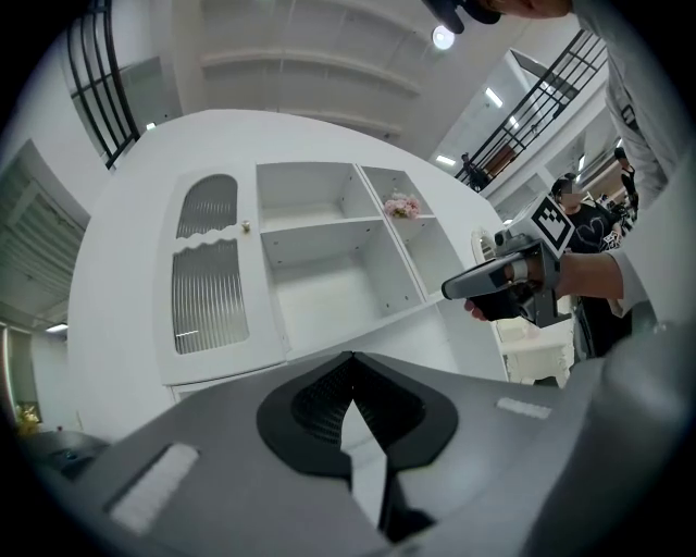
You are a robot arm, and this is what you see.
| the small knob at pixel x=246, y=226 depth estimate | 363 millimeters |
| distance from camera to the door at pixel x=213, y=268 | 323 millimeters |
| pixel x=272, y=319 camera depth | 320 millimeters |
